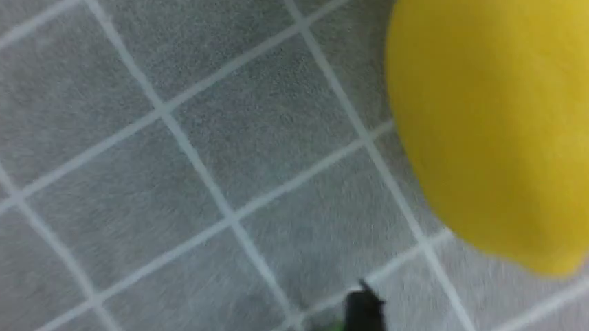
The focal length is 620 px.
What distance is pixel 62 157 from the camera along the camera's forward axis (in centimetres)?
20.4

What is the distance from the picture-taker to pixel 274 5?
0.673 feet

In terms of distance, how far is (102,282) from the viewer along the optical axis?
0.209 m

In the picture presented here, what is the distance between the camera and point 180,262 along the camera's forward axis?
0.691ft

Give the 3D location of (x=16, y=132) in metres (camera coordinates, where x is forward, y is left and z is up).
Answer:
(0.203, 0.090, 0.010)

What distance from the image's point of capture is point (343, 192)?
213mm

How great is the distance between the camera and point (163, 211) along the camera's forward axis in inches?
8.22

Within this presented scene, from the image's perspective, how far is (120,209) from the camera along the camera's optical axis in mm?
207

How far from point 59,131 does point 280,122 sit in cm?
7.2

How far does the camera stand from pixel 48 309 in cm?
20.9

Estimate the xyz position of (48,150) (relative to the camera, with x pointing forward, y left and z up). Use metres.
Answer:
(0.204, 0.080, 0.005)

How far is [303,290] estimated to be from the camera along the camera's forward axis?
8.47 inches

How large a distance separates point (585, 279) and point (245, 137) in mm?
133

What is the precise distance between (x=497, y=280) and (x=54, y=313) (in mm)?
154

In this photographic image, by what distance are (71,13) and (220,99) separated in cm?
5.4

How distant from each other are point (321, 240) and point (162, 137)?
0.210 ft

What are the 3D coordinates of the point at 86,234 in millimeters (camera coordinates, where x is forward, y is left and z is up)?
(207, 69, -23)

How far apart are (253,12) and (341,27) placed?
2.9 cm
